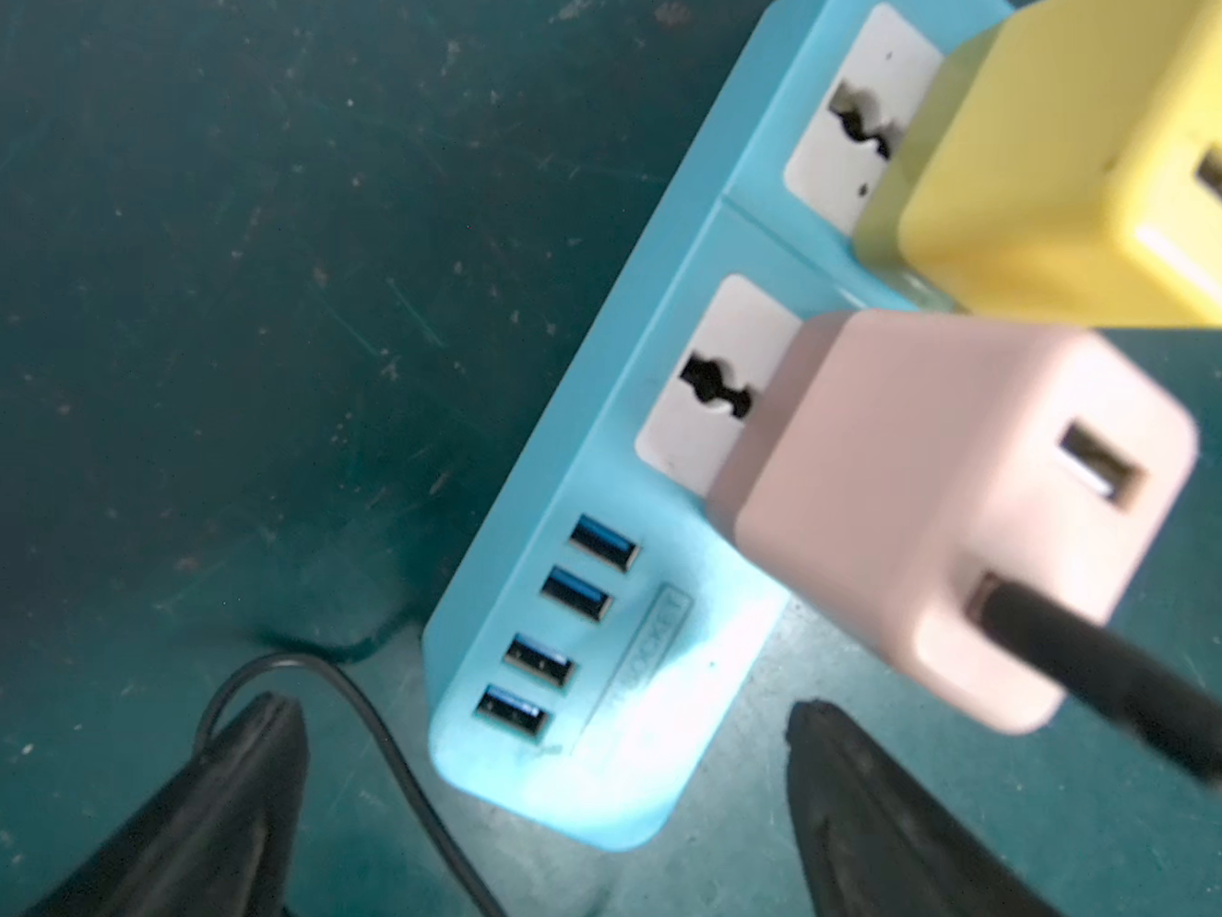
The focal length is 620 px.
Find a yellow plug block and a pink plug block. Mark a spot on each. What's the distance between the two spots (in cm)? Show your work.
Yellow plug block: at (1124, 156), depth ≈ 6.6 cm
Pink plug block: at (946, 452), depth ≈ 6.9 cm
Difference in the image plane ≈ 3.4 cm
Depth difference = 6.9 - 6.6 = 0.3 cm
Distance = sqrt(difference in the image plane^2 + depth difference^2) = sqrt(3.4^2 + 0.3^2) = 3.4 cm
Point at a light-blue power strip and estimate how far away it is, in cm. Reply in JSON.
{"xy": [589, 656], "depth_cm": 10.4}
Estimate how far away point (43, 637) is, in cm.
11.6
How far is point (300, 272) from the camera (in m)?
0.119
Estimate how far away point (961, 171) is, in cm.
8.5
